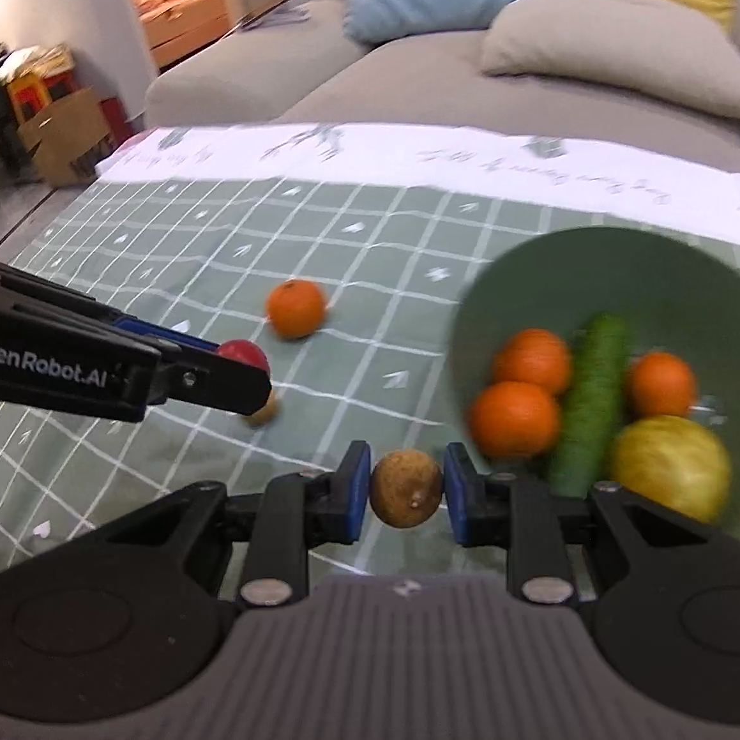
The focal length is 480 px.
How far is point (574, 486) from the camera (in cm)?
21.4
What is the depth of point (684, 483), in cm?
18.2
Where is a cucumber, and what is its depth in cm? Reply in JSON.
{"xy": [591, 421], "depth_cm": 23.3}
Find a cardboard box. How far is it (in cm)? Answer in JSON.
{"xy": [66, 138], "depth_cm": 144.6}
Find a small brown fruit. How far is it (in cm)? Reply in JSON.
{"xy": [407, 484], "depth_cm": 13.4}
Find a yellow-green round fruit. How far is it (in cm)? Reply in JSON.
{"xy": [672, 461], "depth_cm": 18.8}
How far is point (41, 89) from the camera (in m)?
1.510
